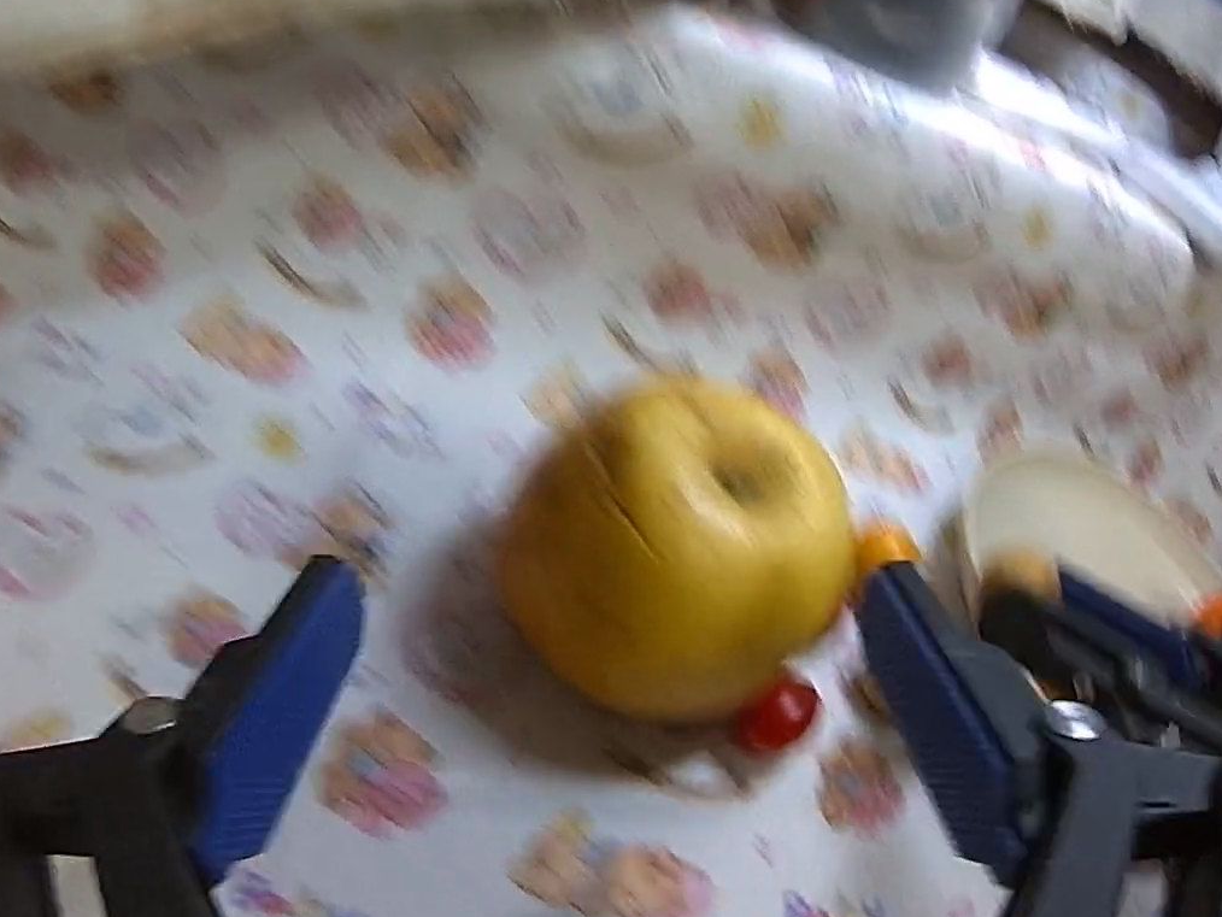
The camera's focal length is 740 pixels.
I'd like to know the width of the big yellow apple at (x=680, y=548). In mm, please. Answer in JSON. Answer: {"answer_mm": 86}
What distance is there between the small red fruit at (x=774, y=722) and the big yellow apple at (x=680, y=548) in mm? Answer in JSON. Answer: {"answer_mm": 67}
